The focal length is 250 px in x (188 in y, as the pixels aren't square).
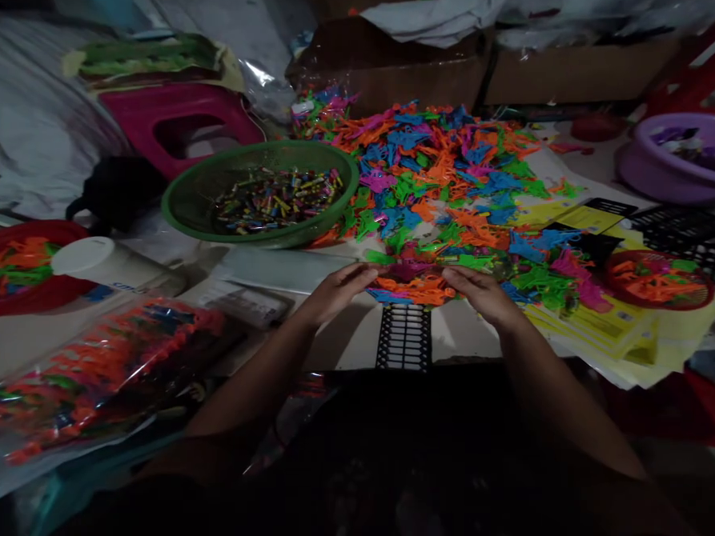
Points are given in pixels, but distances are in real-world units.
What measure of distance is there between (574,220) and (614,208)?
0.105 metres

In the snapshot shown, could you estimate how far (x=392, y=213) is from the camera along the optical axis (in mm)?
540

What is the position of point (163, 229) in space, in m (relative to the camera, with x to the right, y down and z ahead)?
(-0.404, -0.107, 0.562)

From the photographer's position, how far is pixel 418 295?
1.170 feet

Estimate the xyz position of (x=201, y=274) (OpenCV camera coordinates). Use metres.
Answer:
(-0.326, 0.018, 0.563)

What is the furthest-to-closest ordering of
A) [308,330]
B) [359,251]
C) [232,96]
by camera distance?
[232,96], [359,251], [308,330]

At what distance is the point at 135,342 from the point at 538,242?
648mm

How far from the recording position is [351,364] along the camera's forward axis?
40.4cm

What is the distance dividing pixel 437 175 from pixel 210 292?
21.68 inches

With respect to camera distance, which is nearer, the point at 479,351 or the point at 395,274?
the point at 479,351

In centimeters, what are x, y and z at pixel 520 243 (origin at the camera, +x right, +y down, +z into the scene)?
(29.8, -5.9, 43.8)

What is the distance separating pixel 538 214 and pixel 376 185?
0.369 metres

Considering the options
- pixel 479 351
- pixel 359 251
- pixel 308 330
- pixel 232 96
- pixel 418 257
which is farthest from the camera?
pixel 232 96

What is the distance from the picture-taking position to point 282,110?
823 millimetres

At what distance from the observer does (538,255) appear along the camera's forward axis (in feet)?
1.395

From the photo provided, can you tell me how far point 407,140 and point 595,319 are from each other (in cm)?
55.6

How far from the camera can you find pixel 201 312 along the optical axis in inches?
15.07

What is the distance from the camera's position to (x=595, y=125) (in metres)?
0.680

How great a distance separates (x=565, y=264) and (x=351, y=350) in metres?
0.414

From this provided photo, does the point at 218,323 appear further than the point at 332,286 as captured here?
Yes

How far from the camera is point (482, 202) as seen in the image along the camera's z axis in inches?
22.36

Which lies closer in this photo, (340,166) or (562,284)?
(562,284)

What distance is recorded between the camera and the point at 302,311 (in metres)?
0.318
